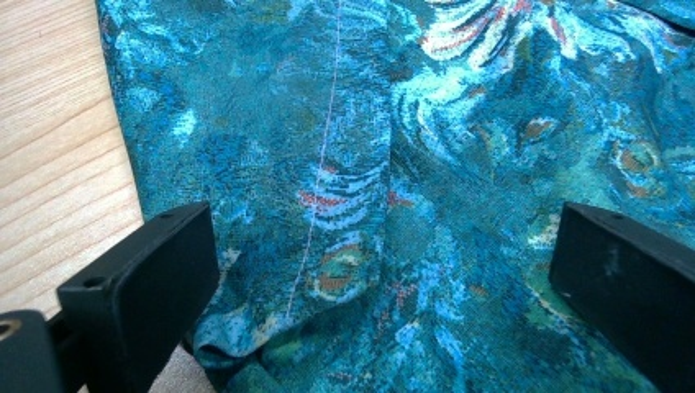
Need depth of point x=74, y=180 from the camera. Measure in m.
~0.111 meters

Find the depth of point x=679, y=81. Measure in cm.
~12.7 centimeters

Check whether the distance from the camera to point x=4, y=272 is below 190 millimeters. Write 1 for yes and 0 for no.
1

